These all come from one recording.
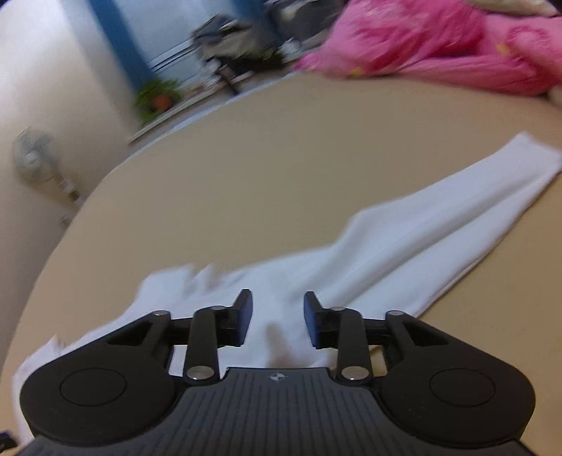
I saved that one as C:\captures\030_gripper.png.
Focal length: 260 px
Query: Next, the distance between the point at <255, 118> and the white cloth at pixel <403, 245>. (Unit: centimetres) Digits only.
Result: 68.6
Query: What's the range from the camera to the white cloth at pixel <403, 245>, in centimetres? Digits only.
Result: 22.1
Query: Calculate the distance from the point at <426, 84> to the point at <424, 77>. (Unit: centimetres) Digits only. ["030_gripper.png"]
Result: 2.2
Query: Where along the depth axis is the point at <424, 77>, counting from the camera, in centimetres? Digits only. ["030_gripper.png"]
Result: 55.7
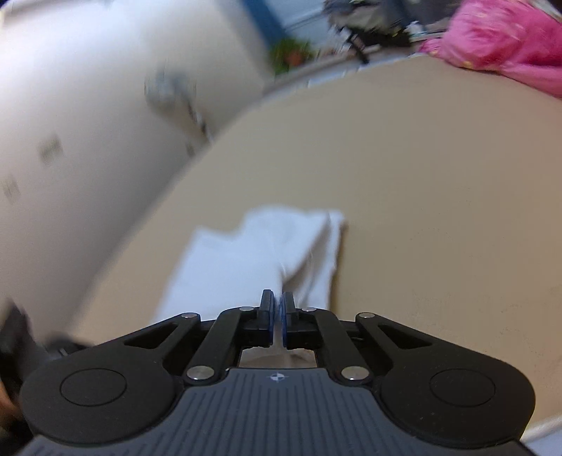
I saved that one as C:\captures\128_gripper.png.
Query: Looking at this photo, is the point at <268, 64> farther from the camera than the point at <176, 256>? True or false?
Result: true
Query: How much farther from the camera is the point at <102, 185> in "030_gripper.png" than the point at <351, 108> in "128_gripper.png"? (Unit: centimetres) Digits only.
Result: 27.6
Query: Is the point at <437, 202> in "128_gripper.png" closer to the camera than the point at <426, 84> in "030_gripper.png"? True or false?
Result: true
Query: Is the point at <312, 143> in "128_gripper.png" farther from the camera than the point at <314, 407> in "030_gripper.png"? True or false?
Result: true
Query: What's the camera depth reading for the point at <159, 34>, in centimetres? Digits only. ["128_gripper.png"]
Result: 161.9
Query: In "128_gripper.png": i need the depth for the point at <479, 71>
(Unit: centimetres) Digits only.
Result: 63.6
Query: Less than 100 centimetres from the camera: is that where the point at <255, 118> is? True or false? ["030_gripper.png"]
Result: true
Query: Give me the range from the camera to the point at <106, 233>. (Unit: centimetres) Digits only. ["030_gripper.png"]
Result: 57.2
